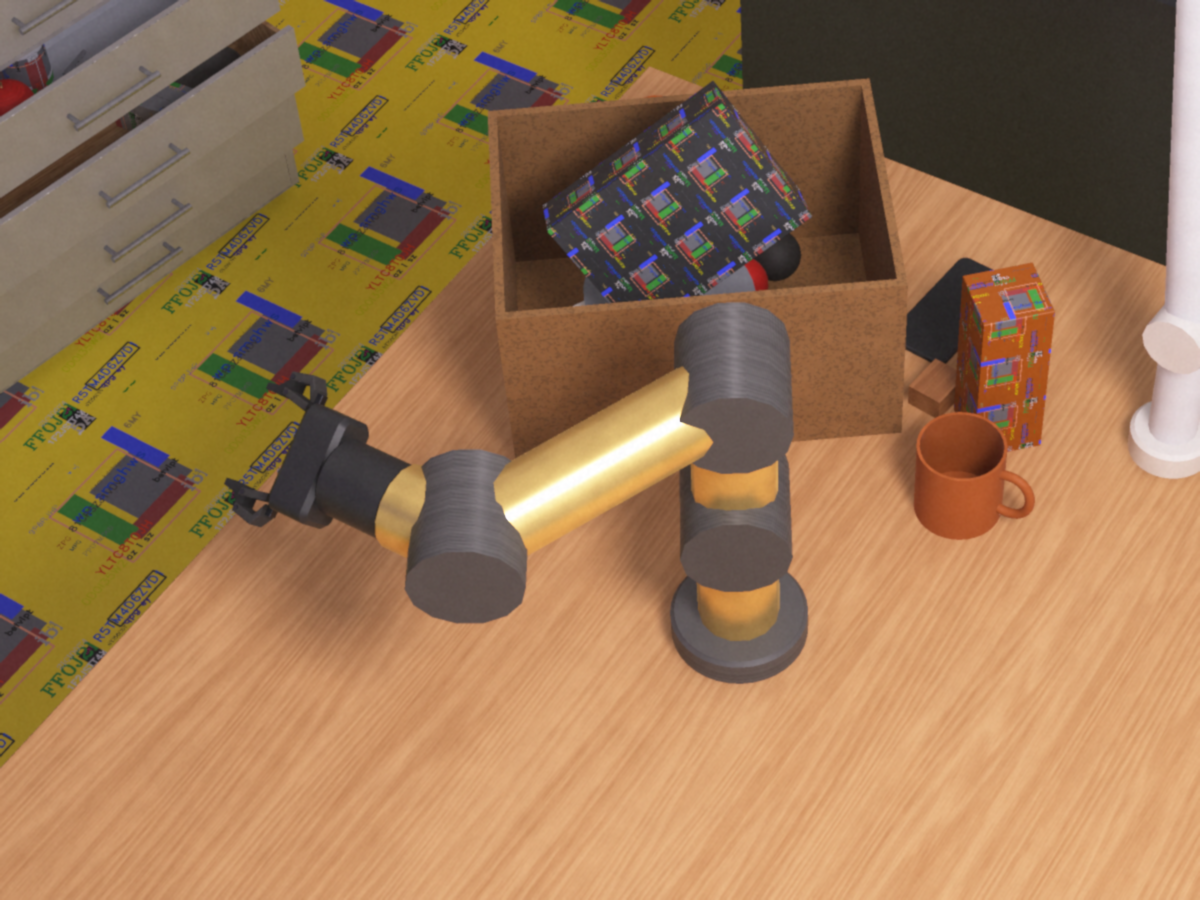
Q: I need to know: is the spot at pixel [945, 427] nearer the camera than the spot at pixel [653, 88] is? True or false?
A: True.
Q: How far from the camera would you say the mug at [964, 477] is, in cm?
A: 252 centimetres.
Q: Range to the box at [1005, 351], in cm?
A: 242 centimetres.
